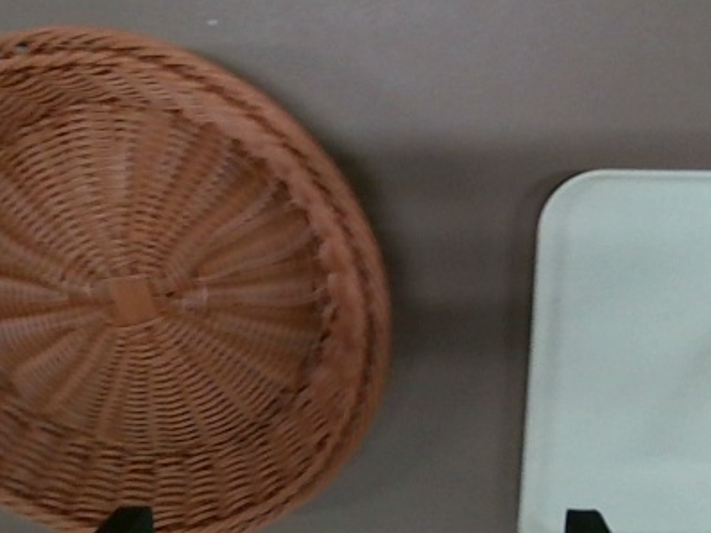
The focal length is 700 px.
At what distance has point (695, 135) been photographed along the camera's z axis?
1.207 feet

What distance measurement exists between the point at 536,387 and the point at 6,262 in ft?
1.053

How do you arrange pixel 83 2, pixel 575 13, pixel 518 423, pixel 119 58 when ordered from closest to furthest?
pixel 119 58, pixel 575 13, pixel 83 2, pixel 518 423

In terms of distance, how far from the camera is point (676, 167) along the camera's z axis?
14.72 inches

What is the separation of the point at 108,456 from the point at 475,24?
341 millimetres

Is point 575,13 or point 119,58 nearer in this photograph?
point 119,58

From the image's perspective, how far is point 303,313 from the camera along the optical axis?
1.337 feet

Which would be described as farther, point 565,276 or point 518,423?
point 518,423

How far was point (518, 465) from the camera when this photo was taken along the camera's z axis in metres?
0.440

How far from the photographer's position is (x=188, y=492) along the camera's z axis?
0.432 metres

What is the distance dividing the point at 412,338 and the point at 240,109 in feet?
0.561

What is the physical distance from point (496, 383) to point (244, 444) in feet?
0.532

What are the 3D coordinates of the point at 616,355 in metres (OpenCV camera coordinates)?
(0.160, 0.054, 0.409)

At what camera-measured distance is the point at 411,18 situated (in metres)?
0.367

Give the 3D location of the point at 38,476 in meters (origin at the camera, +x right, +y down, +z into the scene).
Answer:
(-0.191, 0.128, 0.433)

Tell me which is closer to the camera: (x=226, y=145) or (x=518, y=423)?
(x=226, y=145)

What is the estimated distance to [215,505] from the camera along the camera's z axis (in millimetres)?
422

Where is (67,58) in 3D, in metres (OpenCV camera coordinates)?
(-0.130, -0.094, 0.330)

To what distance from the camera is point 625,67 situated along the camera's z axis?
0.362m

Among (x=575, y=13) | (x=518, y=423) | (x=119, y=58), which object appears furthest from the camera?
(x=518, y=423)

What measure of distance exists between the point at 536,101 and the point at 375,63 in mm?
89

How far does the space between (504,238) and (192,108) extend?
183mm

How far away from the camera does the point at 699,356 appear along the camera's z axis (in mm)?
405
